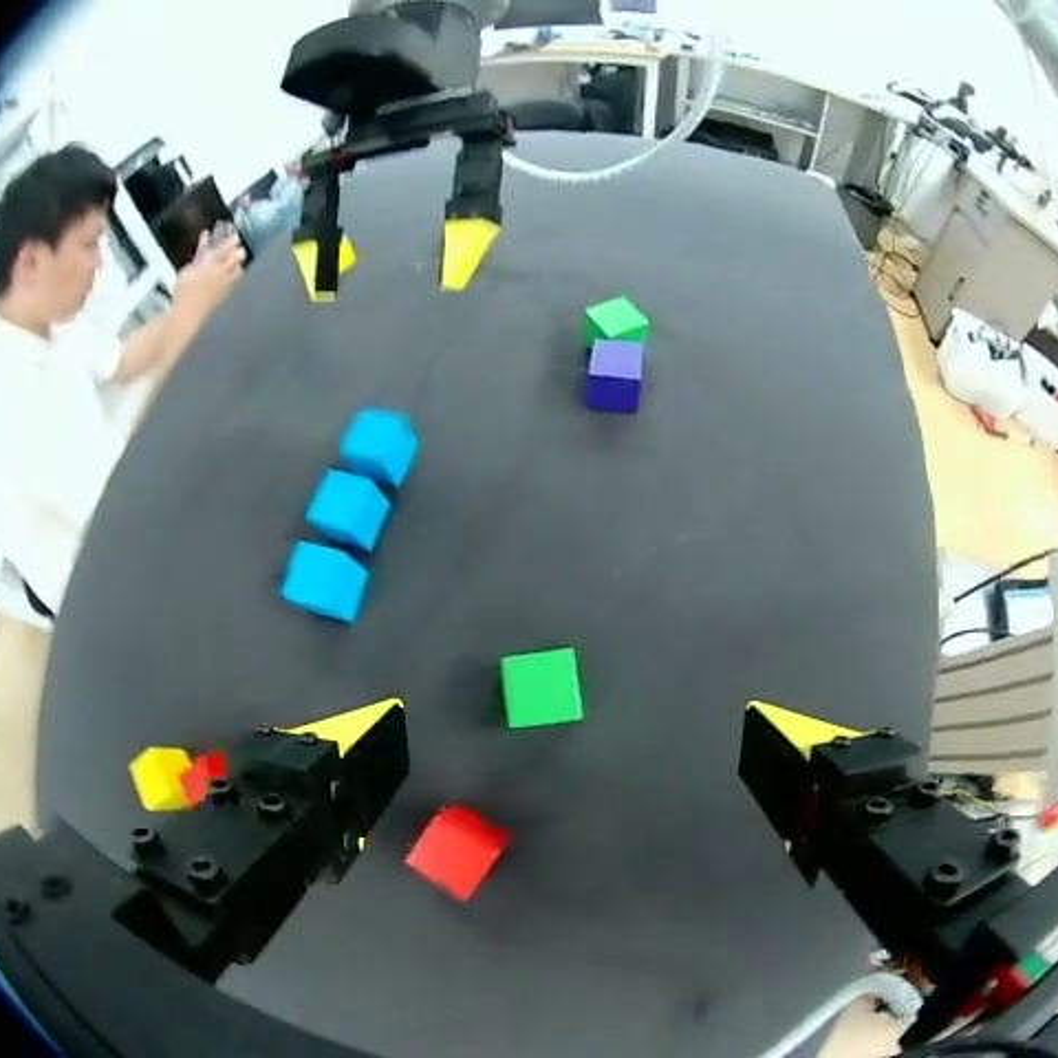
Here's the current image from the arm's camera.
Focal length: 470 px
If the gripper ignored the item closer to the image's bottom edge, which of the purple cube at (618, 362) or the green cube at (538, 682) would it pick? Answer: the purple cube
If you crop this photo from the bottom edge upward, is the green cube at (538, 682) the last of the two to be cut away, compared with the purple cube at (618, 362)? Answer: no
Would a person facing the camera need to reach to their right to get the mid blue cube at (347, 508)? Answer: yes
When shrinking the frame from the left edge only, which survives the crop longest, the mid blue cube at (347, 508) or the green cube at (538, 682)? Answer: the green cube
